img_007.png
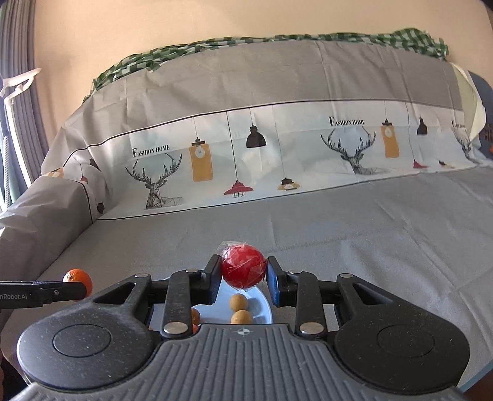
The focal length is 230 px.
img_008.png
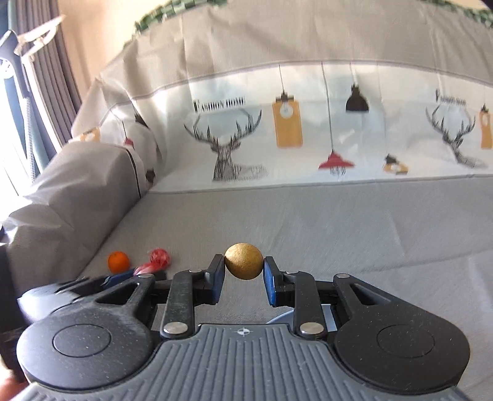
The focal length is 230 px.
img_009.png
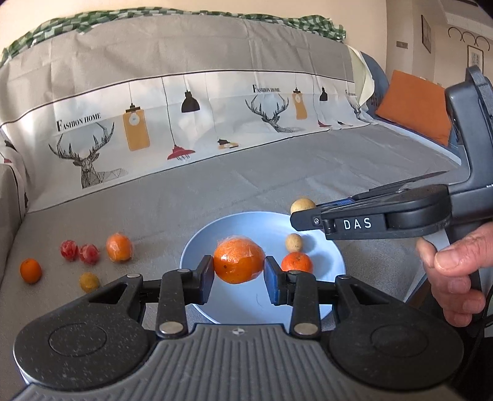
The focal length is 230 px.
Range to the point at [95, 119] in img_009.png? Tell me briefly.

Depth: 0.489 m.

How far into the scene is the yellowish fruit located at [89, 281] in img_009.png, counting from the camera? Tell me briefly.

0.236 m from the camera.

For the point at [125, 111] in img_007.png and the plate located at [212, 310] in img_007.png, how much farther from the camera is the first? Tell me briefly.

Looks like 0.339 m.

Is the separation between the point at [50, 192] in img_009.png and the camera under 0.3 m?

No

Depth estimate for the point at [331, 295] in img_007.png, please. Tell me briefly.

Close to 0.086 m.

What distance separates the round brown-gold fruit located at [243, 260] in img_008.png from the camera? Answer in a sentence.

It's 0.128 m away.

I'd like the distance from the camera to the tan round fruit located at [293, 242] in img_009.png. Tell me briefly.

0.302 m from the camera.

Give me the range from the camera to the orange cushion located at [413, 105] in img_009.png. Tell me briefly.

About 1.015 m from the camera.

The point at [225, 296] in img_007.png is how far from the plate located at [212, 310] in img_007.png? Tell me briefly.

Approximately 0.029 m.

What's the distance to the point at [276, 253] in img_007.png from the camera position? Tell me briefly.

0.396 m or so.

